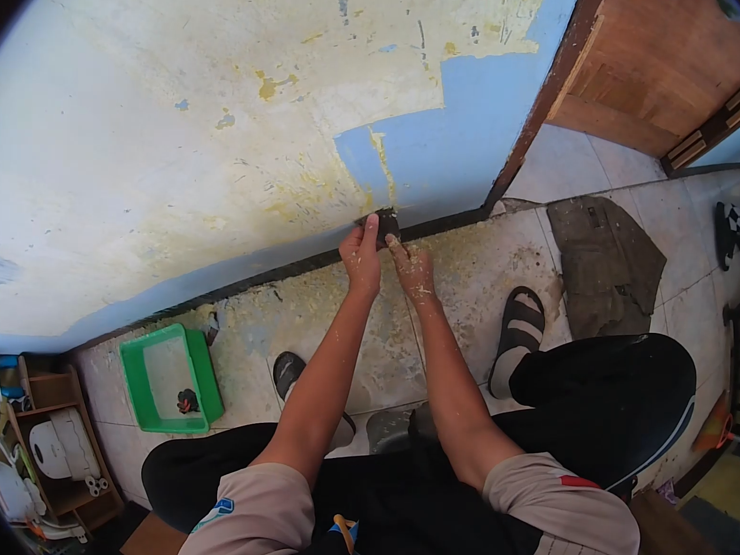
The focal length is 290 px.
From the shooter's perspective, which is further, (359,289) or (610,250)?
(610,250)

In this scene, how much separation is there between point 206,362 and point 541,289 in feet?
3.049

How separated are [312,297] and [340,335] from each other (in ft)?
1.042

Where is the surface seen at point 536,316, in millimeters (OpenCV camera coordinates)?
(390, 92, 601)

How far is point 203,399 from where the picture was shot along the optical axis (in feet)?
2.083

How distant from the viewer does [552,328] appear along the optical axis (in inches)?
24.85

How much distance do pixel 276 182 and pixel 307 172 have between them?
0.125 feet

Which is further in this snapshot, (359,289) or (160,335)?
(160,335)

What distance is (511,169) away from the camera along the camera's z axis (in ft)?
1.415

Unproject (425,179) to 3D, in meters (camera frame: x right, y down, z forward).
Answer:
(0.081, -0.145, 0.407)

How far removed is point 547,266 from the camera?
65.3cm

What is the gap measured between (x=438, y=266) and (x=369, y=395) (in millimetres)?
359

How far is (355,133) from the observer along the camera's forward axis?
0.264 m

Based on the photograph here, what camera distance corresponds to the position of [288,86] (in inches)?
7.15

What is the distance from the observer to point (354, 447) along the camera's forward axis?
67.2 cm

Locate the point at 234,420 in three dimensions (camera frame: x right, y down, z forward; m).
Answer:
(-0.410, 0.425, 0.735)

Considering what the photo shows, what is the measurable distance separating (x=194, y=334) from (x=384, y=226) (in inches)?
24.49

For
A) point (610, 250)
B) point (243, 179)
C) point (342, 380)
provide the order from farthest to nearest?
point (610, 250)
point (342, 380)
point (243, 179)

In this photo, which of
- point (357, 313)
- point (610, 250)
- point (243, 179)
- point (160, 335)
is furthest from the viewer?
point (160, 335)

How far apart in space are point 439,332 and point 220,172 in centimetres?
40.0

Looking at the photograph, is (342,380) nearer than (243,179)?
No

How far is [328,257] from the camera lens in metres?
0.697

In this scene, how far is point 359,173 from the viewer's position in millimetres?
348
